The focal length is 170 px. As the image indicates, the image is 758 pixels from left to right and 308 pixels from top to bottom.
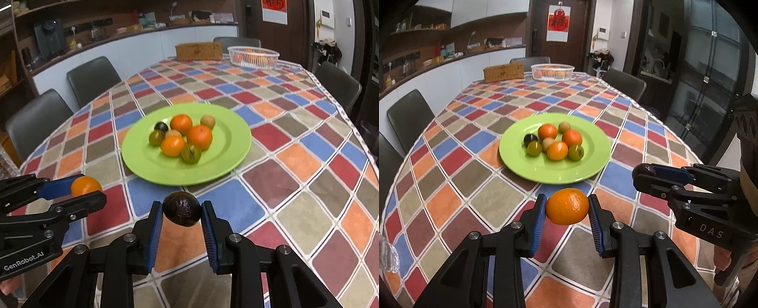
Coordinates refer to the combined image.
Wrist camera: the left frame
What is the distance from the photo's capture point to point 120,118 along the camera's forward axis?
1.296 feet

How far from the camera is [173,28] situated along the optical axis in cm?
155.0

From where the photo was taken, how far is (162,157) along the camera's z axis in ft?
0.862

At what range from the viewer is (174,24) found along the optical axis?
1598mm

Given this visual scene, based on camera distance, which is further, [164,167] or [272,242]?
[164,167]

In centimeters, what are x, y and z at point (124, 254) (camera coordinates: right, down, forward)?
(-2.8, 4.4, 6.0)

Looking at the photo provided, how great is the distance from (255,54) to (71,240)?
31.34 inches

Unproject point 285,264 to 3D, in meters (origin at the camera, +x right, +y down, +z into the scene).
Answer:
(0.043, 0.047, 0.053)

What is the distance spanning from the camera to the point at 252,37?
67.08 inches

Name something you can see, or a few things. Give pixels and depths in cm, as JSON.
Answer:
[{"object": "plate", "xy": [237, 146], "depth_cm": 24.8}, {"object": "dark avocado", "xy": [181, 209], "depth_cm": 10.6}, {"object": "orange", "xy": [84, 186], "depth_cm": 13.0}]

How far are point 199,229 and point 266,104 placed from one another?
1.129 ft

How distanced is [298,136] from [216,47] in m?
0.704

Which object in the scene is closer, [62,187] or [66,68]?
[62,187]

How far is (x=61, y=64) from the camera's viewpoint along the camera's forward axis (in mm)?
717

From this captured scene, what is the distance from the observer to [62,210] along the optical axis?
0.092 metres

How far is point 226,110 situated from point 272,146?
0.117m

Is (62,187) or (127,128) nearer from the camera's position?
(62,187)

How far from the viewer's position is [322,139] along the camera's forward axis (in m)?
0.268
